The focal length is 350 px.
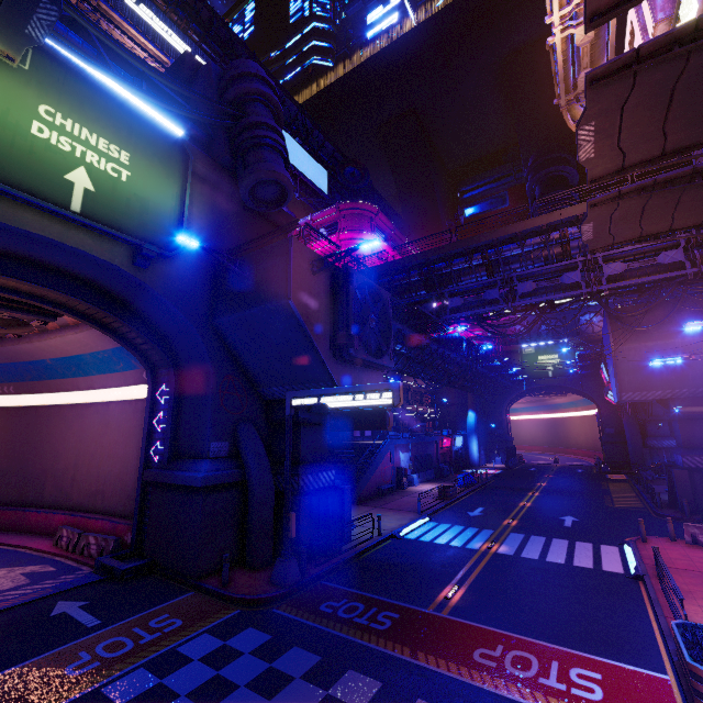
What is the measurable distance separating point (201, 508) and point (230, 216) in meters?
13.9

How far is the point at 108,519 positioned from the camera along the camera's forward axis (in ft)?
61.3

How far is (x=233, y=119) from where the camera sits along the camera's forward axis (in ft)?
57.3

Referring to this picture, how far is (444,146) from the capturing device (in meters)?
79.6

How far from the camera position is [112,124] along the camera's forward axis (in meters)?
13.2

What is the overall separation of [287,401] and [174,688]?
8906 millimetres

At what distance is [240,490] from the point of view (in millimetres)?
15945

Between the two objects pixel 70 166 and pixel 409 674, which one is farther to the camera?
pixel 70 166

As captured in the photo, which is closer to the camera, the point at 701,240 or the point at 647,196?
the point at 647,196

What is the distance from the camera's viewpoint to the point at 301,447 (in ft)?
56.7

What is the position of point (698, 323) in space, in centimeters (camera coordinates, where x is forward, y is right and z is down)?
(704, 694, -56)

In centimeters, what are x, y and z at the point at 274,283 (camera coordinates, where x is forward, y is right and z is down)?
(1437, -317, -276)

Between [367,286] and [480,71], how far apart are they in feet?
226

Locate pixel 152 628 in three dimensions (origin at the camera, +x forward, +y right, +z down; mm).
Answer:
(10727, -6084, 8464)

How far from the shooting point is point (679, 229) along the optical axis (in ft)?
42.2

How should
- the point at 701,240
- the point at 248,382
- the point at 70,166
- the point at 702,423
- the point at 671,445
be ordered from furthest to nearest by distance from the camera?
1. the point at 671,445
2. the point at 702,423
3. the point at 701,240
4. the point at 248,382
5. the point at 70,166

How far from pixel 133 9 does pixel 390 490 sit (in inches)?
1886

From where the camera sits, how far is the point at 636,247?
70.3 feet

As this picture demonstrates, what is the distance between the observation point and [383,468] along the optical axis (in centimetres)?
3206

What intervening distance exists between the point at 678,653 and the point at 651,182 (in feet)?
41.1

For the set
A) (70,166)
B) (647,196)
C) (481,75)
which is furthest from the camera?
(481,75)

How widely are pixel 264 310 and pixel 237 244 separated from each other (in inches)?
231

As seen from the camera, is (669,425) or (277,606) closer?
(277,606)
